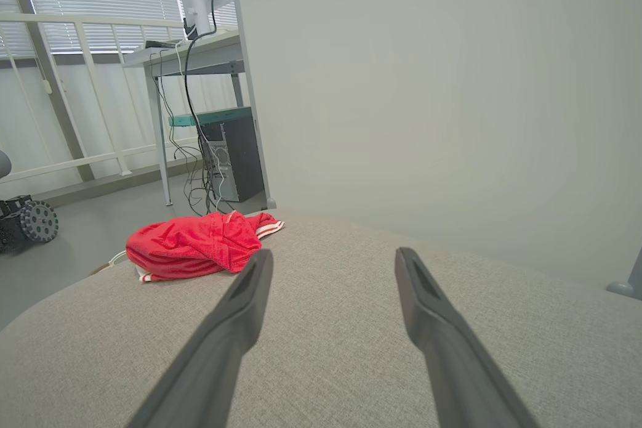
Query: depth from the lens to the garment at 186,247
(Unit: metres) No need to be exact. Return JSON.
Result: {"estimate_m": 0.38}
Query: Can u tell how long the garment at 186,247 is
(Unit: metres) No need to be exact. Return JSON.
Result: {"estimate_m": 0.17}
